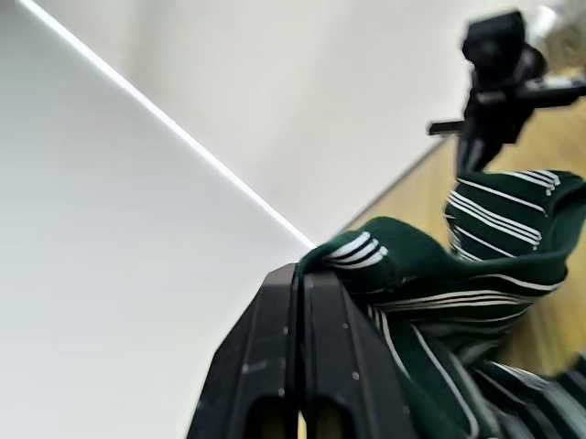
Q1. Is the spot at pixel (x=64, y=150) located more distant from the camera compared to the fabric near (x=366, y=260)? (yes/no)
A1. Yes

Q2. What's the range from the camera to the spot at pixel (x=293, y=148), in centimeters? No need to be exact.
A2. About 92 cm

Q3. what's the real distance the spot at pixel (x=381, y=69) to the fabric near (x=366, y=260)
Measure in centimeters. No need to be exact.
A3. About 80 cm

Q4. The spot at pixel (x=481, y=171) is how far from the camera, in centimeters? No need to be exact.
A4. About 28 cm

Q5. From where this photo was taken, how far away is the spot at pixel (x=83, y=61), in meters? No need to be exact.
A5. About 0.93 m

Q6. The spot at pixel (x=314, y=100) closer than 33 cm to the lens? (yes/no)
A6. No

